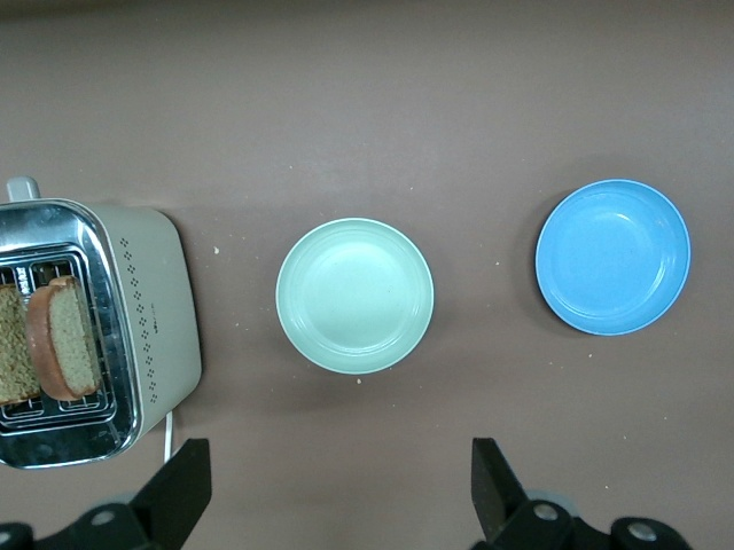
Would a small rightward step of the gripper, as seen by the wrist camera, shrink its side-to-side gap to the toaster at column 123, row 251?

no

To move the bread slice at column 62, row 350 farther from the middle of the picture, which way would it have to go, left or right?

left

